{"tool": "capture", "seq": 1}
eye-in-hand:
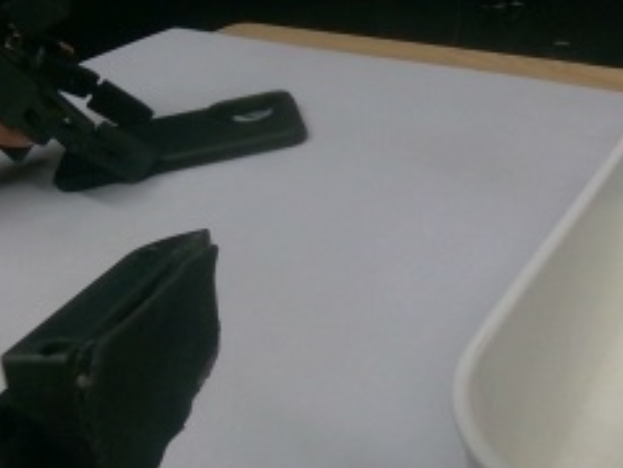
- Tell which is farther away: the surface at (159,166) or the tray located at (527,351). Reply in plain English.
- It's the surface at (159,166).
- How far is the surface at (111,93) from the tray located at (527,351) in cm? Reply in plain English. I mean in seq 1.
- 38.8 centimetres or so.
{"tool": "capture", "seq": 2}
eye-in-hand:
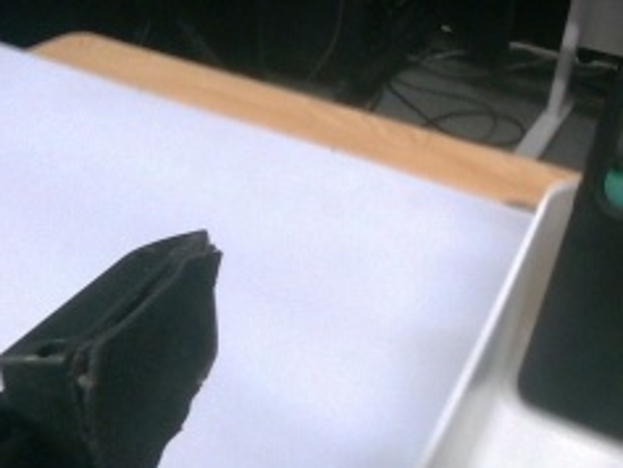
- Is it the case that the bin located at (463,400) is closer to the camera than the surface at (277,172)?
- yes
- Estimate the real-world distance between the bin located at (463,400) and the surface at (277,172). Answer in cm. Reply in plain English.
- Looks like 27.7 centimetres.
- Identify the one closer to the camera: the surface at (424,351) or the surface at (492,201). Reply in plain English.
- The surface at (424,351).
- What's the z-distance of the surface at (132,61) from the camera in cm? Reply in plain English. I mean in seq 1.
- Roughly 61.0 centimetres from the viewpoint.
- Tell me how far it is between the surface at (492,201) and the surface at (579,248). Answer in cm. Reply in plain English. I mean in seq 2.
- 16.2 centimetres
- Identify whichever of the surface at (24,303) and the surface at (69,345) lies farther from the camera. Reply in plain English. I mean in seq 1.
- The surface at (24,303) is the more distant one.
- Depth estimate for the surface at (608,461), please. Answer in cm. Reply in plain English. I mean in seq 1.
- It's roughly 17.0 centimetres from the lens.
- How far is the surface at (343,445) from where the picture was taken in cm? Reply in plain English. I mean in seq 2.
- About 25.8 centimetres from the camera.
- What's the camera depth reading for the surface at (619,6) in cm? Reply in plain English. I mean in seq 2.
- Maybe 137.9 centimetres.
